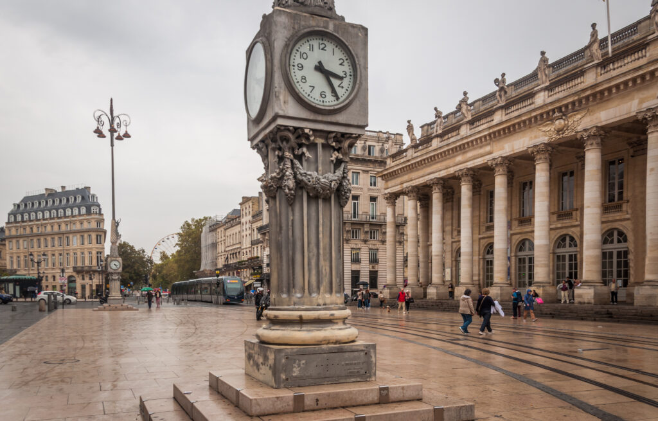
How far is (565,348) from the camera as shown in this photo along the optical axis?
13852 mm

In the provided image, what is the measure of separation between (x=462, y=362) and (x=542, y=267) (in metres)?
22.7

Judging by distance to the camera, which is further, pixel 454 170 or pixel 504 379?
pixel 454 170

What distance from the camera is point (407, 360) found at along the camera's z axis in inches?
446

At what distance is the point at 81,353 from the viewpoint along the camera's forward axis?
13.7 meters

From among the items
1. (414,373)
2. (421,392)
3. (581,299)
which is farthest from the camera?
(581,299)

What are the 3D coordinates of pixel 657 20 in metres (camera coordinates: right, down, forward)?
(15.42, -8.89, 25.22)

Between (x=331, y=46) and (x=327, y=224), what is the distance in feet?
6.90

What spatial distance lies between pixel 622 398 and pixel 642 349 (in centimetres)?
732

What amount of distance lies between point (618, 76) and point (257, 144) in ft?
84.6

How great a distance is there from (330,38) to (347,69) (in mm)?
405

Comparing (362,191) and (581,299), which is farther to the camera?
(362,191)

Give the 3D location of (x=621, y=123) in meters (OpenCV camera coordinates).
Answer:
(14.91, -4.46, 27.45)

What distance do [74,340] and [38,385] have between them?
875 cm

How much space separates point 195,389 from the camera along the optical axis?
6160 millimetres

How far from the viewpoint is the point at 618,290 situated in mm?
30406

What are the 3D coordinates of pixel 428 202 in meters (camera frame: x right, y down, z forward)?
(9.09, -0.71, 49.22)

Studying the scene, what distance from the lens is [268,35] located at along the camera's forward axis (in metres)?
6.23

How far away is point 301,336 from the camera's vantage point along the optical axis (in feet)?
18.4

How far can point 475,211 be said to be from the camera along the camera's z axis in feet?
141

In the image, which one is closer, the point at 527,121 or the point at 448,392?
the point at 448,392

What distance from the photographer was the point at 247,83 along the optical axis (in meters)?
7.17

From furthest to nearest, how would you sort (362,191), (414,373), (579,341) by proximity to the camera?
(362,191) > (579,341) > (414,373)
